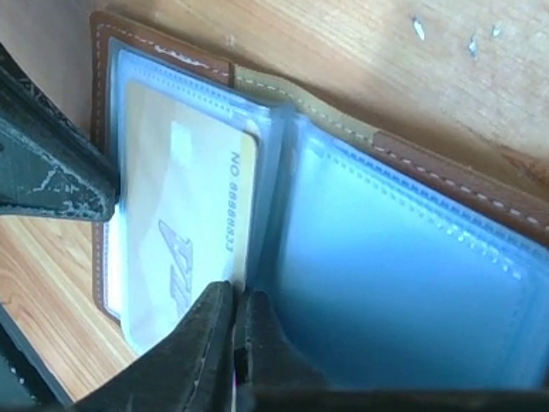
The spot at pixel 490,36 is how far from the camera? about 103 millimetres
The spot at pixel 430,272 is how far from the camera? about 110 millimetres
The spot at pixel 495,368 is how far from the camera? about 104 millimetres
The spot at pixel 170,269 is how far from the camera? about 165 millimetres
The spot at pixel 477,54 is how far from the camera? about 105 millimetres
The spot at pixel 209,105 is how far from the camera? about 139 millimetres
how far away is the spot at pixel 522,226 from the camera in this shot about 102 millimetres
